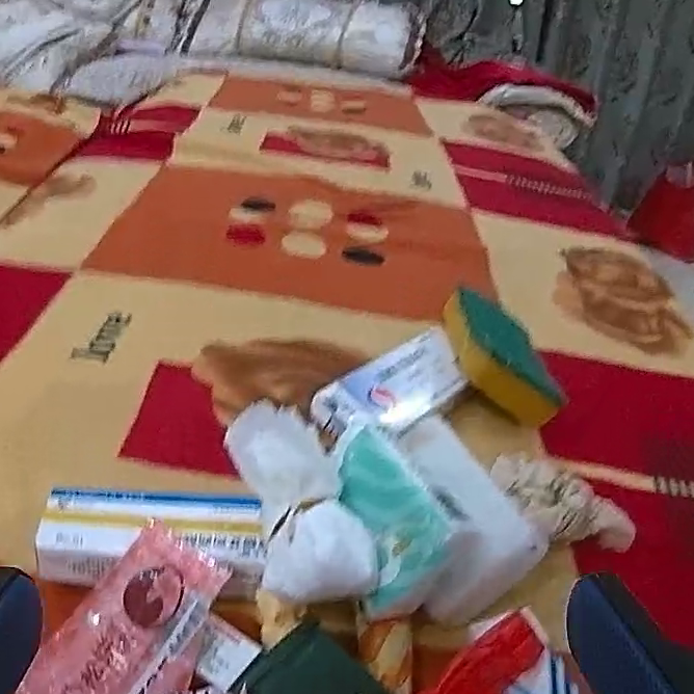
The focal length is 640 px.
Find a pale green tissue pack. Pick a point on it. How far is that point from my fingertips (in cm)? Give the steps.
Where the fingertips would meet: at (304, 572), depth ≈ 13.1 cm
Pale green tissue pack: at (398, 506), depth ≈ 25.1 cm
Forward = object depth - fingertip depth = 25.1 - 13.1 = 12.0 cm
Right of the fingertips ≈ 3.7 cm
Down from the fingertips ≈ 0.5 cm
Straight-line distance = sqrt(forward^2 + right^2 + down^2) = sqrt(12.0^2 + 3.7^2 + 0.5^2) = 12.6 cm
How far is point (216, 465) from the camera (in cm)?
33.5
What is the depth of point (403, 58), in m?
1.509
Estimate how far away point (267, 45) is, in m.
1.532
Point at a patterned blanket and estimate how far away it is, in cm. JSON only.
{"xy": [148, 267], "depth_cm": 48.4}
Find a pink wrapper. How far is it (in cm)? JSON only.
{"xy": [122, 644], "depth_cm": 22.6}
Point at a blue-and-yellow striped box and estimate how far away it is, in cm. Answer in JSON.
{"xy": [133, 521], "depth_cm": 27.4}
